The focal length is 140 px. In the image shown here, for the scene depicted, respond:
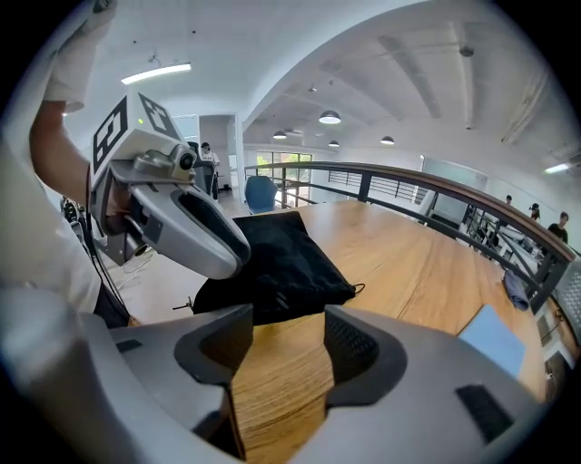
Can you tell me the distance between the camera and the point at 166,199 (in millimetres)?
83

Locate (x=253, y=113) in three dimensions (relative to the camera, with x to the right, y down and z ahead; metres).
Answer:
(-0.725, -2.499, 2.163)

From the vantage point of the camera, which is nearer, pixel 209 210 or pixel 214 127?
pixel 209 210

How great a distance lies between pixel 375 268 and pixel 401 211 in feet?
2.23

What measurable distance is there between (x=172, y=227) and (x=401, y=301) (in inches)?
12.38

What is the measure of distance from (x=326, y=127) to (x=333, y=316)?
22.328 ft

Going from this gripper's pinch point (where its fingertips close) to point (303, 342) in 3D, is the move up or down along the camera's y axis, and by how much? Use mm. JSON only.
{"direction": "down", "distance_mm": 78}

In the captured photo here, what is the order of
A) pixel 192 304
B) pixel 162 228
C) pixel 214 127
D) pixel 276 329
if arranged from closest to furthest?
pixel 162 228
pixel 276 329
pixel 192 304
pixel 214 127

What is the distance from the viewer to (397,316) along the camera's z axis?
6.33 inches

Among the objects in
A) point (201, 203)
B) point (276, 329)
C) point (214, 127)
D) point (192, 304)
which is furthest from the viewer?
point (214, 127)

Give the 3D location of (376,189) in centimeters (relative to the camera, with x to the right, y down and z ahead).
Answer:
(375.5, -205.1, 518.4)

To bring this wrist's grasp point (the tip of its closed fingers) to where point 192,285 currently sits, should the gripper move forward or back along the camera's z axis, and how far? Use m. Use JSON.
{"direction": "forward", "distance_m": 0.107}

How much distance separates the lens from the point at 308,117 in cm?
412.5

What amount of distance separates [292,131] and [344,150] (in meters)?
2.55

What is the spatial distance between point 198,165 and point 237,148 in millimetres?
2672

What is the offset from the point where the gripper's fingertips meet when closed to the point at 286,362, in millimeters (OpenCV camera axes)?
(3, 90, 17)

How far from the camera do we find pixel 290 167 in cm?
155.6

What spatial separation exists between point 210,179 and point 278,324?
1269mm

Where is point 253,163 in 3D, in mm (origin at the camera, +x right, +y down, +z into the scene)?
(-1436, -2946, 4994)

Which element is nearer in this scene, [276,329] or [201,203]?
[201,203]

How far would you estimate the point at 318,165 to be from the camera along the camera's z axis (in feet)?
3.84

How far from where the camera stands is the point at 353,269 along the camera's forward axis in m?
0.26

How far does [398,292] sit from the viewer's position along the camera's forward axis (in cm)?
20.2

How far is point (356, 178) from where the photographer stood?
555.3 centimetres

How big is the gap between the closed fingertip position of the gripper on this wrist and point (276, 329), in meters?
0.09

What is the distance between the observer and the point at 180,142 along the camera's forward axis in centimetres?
10.4

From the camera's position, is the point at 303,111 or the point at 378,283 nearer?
the point at 378,283
